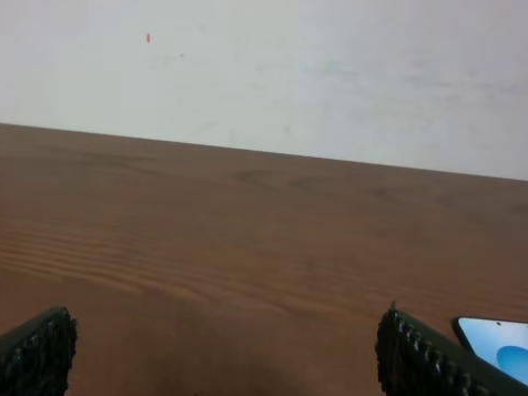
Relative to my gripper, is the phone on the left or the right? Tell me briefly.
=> My answer: right.
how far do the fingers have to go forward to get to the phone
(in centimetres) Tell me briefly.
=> About 14.3 centimetres along the axis.
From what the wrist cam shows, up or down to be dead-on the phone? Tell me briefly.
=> Go down to aim at the phone.
